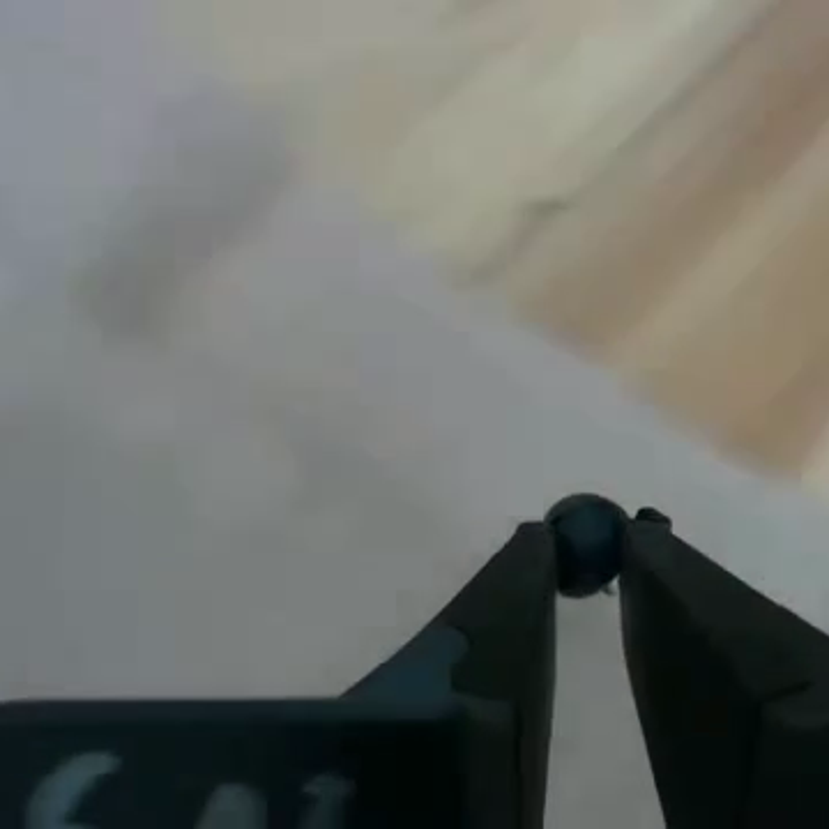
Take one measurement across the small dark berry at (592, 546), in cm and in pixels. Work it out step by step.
Physical size ≈ 1.4 cm
Opposite edges: (583, 492), (600, 592)
Apparent size = √((600 − 583)² + (592 − 492)²) = 101 px
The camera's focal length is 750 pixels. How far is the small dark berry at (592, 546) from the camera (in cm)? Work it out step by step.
Depth = focal length × physical size / apparent size = 750 × 1.4 / 101 = 10.4 cm
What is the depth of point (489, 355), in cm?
14.1
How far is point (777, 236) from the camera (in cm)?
17.0
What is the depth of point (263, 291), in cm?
12.9
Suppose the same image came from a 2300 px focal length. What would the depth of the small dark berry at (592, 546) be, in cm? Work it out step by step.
Depth = focal length × physical size / apparent size = 2300 × 1.4 / 101 = 31.9 cm
